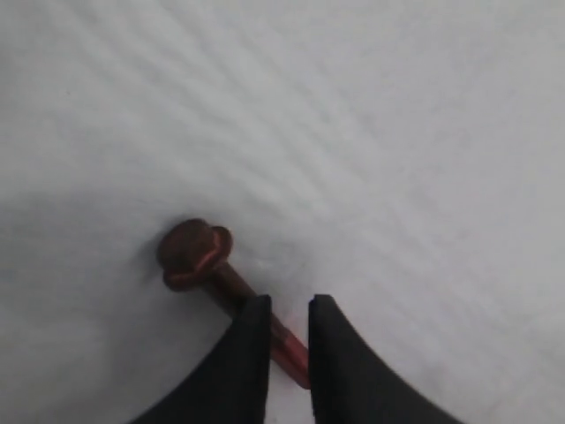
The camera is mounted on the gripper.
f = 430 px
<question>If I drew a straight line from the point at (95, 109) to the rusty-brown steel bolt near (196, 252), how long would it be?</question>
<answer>4.1 centimetres.</answer>
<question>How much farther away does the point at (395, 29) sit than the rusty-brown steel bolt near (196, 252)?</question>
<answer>2.0 centimetres.</answer>
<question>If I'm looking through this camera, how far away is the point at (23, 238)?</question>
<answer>10.3 centimetres.</answer>
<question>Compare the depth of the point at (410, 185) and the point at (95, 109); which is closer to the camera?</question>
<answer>The point at (95, 109).</answer>
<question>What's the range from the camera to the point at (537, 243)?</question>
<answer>18.5 centimetres.</answer>
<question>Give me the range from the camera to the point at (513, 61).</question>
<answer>14.9 centimetres.</answer>
